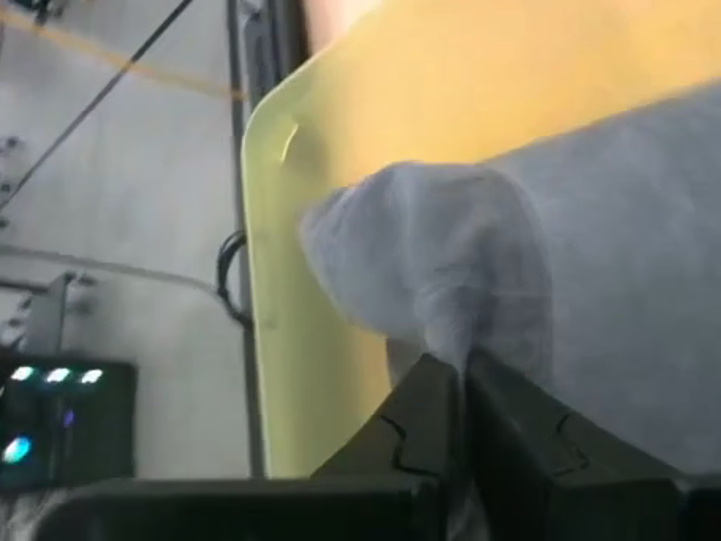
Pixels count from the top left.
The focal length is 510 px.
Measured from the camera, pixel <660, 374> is 11.1 centimeters away.
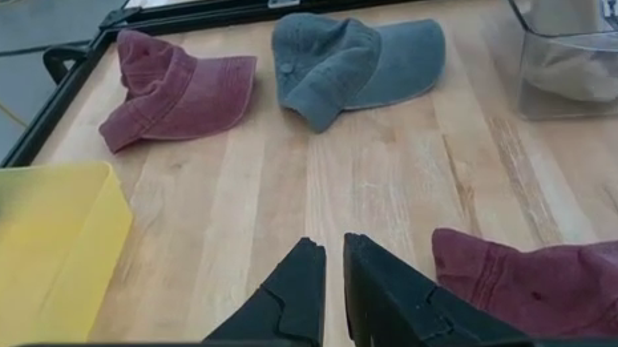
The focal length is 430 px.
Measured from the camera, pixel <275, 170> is 44.6 centimeters away.
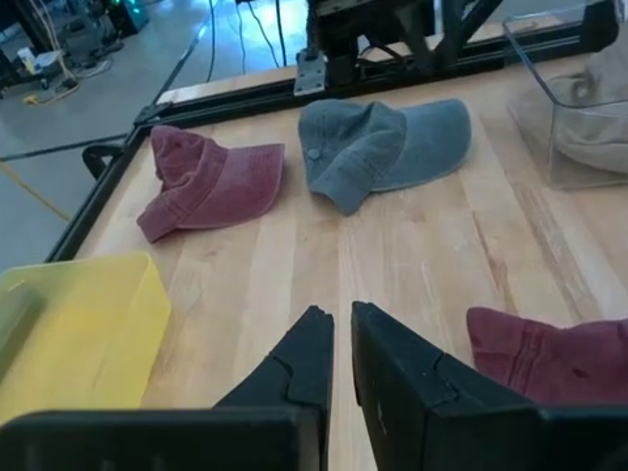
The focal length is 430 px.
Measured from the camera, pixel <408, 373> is 6.8 centimeters away.
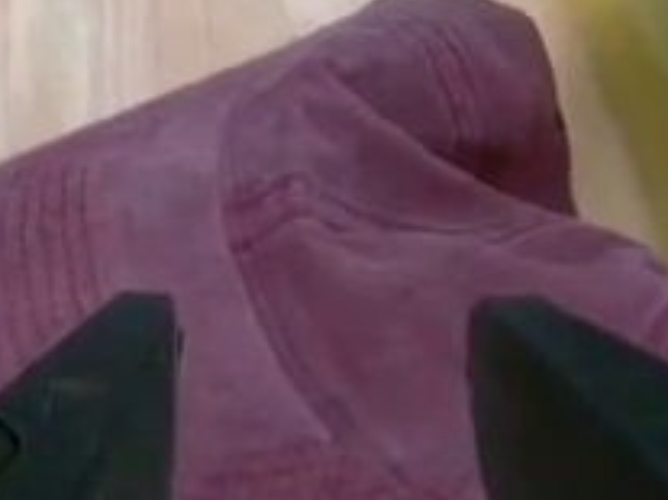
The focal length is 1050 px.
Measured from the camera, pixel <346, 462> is 25.9 centimeters away.
